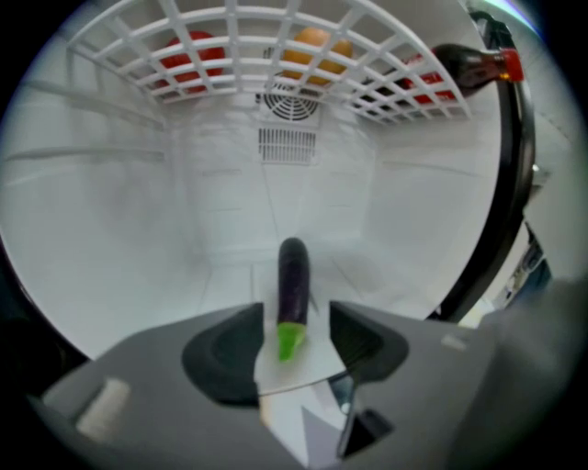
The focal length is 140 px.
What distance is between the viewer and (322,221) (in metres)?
0.252

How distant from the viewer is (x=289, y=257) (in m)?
0.139

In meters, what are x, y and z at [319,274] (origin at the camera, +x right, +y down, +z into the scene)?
(0.035, 0.057, 0.192)

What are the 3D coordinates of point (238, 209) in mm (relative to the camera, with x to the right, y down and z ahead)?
(-87, -39, 202)

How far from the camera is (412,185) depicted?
0.170 m

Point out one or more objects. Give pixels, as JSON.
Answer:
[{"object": "wire shelf", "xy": [229, 38]}, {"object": "eggplant", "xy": [294, 285]}, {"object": "orange fruit", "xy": [311, 38]}]

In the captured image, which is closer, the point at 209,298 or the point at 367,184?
the point at 209,298

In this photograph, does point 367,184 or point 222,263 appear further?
point 367,184

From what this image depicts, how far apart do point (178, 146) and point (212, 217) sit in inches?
4.50

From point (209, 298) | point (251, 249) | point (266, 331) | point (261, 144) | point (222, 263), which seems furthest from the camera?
point (251, 249)

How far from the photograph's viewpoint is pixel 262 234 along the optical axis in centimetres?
22.9

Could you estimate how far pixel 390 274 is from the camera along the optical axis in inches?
7.48

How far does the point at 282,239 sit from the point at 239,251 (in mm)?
78

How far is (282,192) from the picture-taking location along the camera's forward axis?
212 mm

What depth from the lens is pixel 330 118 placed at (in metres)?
0.180

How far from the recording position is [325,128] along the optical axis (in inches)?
7.32

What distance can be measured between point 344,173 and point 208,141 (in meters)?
0.219

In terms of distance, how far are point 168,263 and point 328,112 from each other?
12.65 inches
